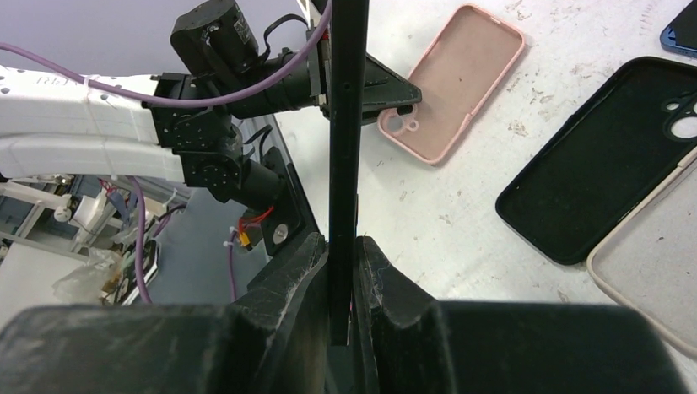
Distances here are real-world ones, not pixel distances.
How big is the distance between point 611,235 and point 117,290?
109.48 inches

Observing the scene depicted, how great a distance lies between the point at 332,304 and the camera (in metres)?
0.123

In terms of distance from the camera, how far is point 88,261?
2.457 m

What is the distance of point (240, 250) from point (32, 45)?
0.474 meters

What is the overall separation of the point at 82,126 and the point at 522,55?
1.483 ft

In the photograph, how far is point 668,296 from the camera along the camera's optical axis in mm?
202

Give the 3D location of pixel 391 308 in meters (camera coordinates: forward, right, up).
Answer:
(0.073, 0.009, -0.022)

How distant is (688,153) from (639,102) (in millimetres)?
50

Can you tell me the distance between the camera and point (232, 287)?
0.523 metres

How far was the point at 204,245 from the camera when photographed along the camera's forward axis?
2.127 feet

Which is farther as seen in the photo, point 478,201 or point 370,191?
point 370,191

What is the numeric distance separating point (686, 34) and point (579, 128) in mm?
87

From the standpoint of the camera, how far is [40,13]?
0.557 meters

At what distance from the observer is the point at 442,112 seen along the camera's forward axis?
35.9 cm

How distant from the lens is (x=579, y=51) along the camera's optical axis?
306 mm

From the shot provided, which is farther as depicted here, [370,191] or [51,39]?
[51,39]

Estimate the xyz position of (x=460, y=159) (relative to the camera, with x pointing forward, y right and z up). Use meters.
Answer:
(0.345, 0.105, 0.036)

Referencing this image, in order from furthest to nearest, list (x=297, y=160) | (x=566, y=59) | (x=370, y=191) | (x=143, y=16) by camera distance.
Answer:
(x=143, y=16)
(x=297, y=160)
(x=370, y=191)
(x=566, y=59)

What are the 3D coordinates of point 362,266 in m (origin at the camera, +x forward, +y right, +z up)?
(0.106, 0.004, -0.020)

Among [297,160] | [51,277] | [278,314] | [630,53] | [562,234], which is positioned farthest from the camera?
[51,277]

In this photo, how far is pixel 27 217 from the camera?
7.871 feet

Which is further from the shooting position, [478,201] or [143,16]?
[143,16]

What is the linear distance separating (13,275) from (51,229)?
1.306 ft
